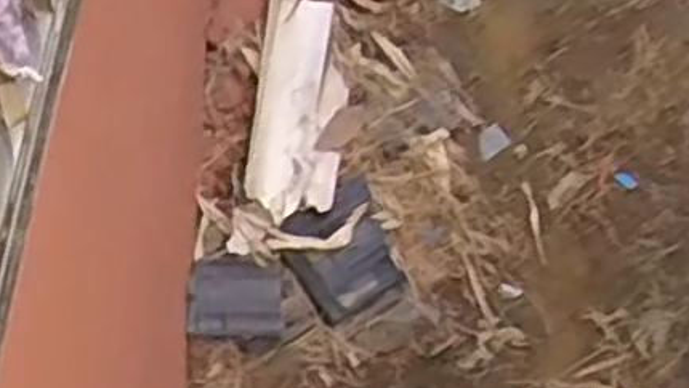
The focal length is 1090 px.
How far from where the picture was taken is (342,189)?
1.96 meters

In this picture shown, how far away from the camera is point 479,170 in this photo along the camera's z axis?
7.334 feet

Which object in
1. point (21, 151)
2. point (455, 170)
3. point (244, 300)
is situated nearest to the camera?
point (21, 151)

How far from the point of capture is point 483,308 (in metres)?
1.94

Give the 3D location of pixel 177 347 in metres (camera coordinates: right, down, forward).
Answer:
(-0.276, 0.252, 1.797)

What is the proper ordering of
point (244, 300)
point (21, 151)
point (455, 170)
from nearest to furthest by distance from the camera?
point (21, 151), point (244, 300), point (455, 170)

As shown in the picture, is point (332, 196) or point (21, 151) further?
point (332, 196)

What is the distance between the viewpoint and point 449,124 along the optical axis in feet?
7.20

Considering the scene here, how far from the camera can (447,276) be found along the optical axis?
197.4 centimetres

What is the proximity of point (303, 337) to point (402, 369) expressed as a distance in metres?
0.18

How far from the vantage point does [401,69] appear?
89.77 inches

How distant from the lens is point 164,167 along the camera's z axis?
1.93m

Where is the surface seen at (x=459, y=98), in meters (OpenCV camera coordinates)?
(0.235, -0.196, 2.266)

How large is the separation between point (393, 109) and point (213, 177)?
1.234 ft

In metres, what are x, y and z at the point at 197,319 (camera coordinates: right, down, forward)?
(-0.250, 0.214, 1.859)

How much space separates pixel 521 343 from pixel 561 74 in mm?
624

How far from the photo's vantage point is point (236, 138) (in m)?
2.04

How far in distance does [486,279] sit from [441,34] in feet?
2.09

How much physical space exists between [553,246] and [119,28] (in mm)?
885

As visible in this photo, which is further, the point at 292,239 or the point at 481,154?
the point at 481,154

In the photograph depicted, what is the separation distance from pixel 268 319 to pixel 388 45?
72.7cm

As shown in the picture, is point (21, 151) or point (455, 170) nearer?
point (21, 151)

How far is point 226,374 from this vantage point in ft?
5.99
